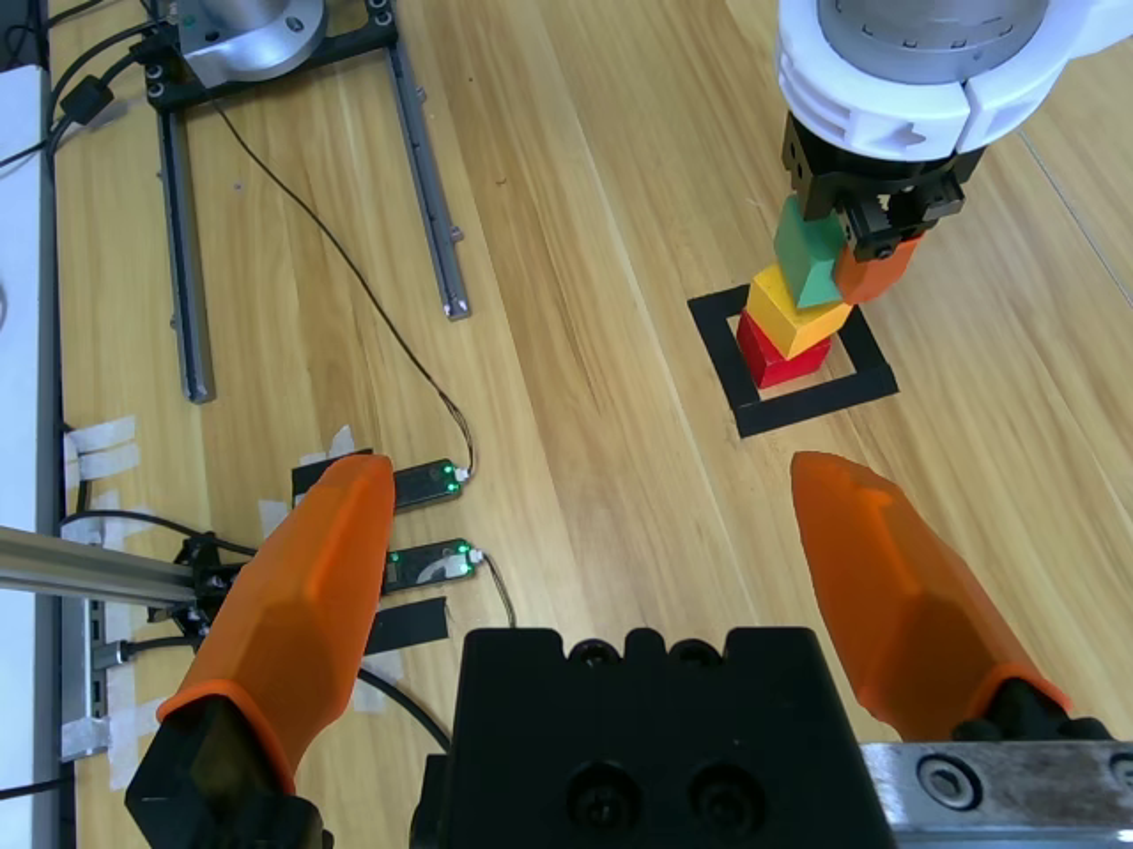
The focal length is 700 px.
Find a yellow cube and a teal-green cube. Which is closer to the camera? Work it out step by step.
Yellow cube: at (792, 328), depth ≈ 36.7 cm
Teal-green cube: at (808, 246), depth ≈ 31.6 cm
Comparison: 31.6 < 36.7
Answer: teal-green cube
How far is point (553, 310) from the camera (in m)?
0.472
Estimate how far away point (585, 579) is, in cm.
41.3
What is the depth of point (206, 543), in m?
0.436
